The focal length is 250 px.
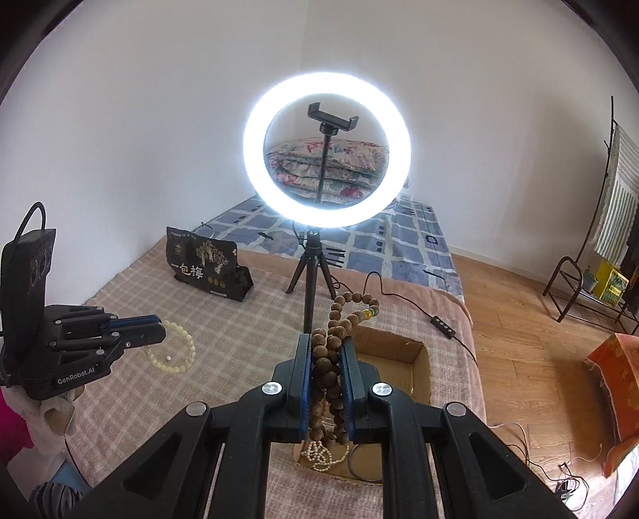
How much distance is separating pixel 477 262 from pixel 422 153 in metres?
0.883

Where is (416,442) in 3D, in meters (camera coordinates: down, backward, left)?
(0.045, -0.052, -0.026)

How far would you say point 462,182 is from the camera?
1.364m

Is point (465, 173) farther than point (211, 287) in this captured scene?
Yes

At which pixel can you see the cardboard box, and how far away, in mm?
[419,359], 401 mm

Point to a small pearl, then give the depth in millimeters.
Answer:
(168,359), 383 millimeters

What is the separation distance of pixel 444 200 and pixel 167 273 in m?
1.626

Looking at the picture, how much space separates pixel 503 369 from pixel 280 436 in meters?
1.132

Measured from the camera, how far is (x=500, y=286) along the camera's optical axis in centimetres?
133.5

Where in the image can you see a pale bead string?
[320,453]

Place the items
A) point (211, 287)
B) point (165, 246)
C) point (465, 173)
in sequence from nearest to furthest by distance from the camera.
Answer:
point (211, 287)
point (165, 246)
point (465, 173)

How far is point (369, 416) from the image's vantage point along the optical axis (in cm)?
6.9

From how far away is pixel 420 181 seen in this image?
1.455 m

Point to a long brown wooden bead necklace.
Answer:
[326,351]

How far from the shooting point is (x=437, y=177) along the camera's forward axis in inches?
55.27

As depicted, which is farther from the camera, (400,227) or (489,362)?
(400,227)

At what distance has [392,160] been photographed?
1.052 feet

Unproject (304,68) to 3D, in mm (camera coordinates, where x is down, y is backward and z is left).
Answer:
(-1394, -1197, 113)

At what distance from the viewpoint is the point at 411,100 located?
1.169m

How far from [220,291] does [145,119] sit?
0.581 meters

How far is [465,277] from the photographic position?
138.5cm
